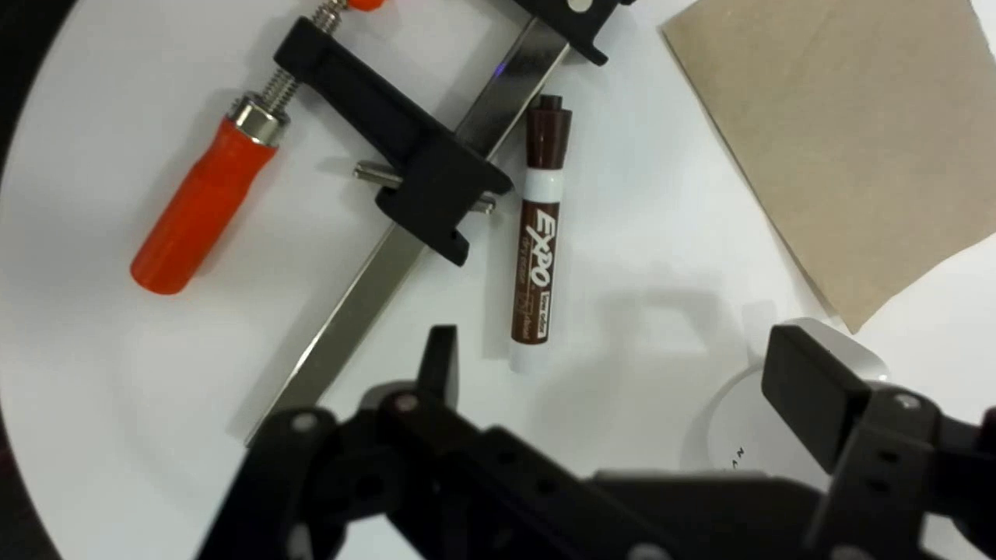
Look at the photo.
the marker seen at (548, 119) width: 15 mm
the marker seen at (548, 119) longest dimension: 115 mm
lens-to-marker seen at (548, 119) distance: 215 mm
